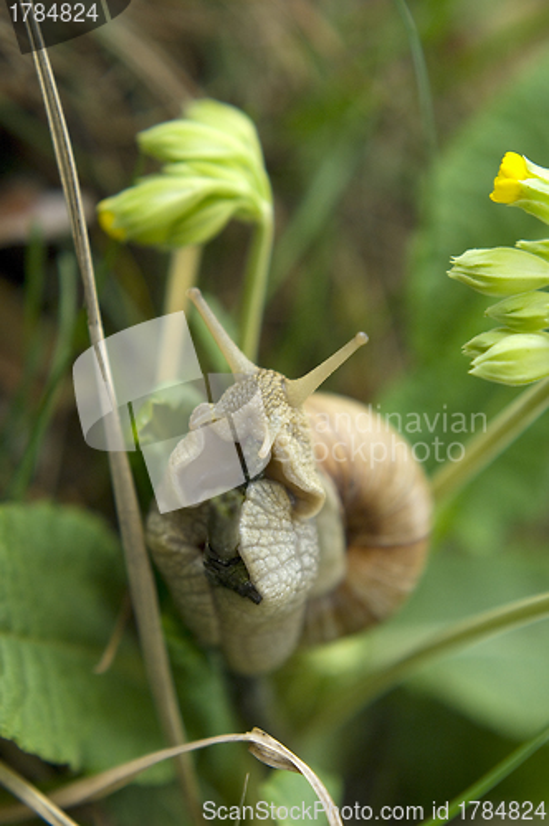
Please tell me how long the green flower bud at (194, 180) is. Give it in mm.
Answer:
30
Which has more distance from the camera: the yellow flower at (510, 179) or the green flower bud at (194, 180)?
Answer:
green flower bud
